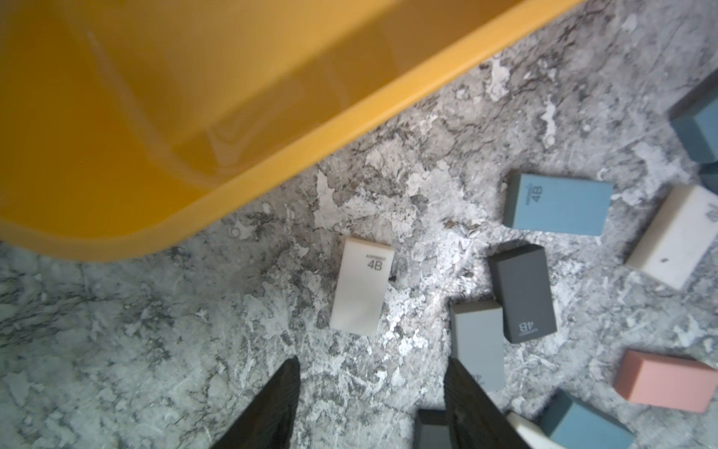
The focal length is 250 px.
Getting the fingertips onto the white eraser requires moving 0.1 inches left, 0.3 inches up and 1.4 inches forward.
